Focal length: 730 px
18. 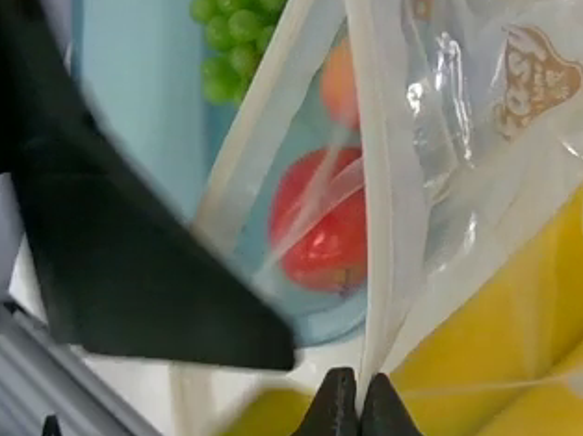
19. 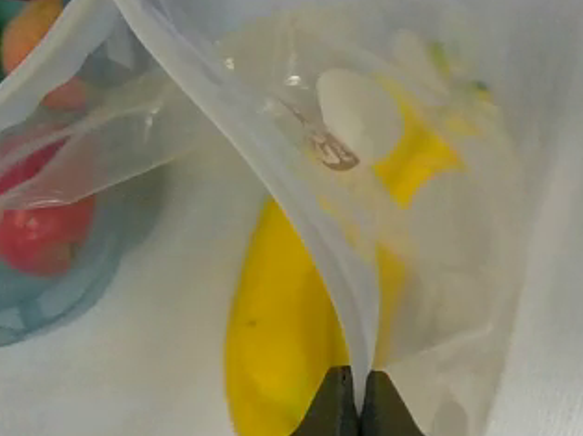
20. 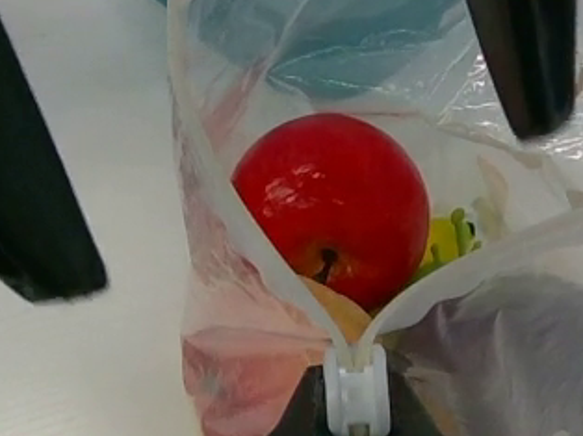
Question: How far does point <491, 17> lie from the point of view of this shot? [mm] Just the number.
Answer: 83

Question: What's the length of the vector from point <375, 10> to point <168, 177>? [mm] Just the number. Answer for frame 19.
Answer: 148

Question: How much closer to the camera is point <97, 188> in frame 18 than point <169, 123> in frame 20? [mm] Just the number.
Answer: 252

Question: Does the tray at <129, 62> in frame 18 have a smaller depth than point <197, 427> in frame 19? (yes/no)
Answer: no

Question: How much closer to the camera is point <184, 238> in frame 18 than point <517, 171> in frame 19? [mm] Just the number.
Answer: 155

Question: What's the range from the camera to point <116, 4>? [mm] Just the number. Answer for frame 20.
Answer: 497

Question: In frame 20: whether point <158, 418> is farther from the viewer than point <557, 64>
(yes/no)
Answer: yes

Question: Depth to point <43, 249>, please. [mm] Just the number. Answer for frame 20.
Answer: 82

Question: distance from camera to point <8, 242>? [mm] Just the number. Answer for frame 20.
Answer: 78

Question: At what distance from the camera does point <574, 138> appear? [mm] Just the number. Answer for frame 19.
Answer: 336

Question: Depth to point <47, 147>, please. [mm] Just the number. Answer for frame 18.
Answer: 195

